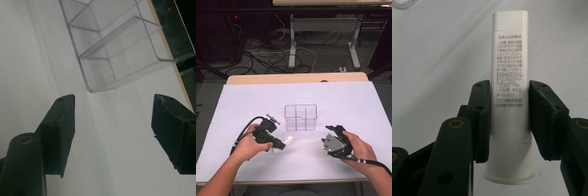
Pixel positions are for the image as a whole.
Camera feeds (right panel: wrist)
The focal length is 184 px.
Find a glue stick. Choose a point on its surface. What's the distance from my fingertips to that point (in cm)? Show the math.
Where the fingertips would meet: pixel (513, 105), depth ≈ 11.2 cm
Glue stick: pixel (509, 94), depth ≈ 9.1 cm
Forward = object depth − fingertip depth = 9.1 − 11.2 = -2.1 cm
Right of the fingertips ≈ -0.4 cm
Down from the fingertips ≈ -0.6 cm
Distance = √(forward² + right² + down²) = √((-2.1)² + (-0.4)² + (-0.6)²) = 2.2 cm
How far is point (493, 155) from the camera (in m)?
0.091
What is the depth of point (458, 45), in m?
0.146
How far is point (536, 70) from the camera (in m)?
0.172
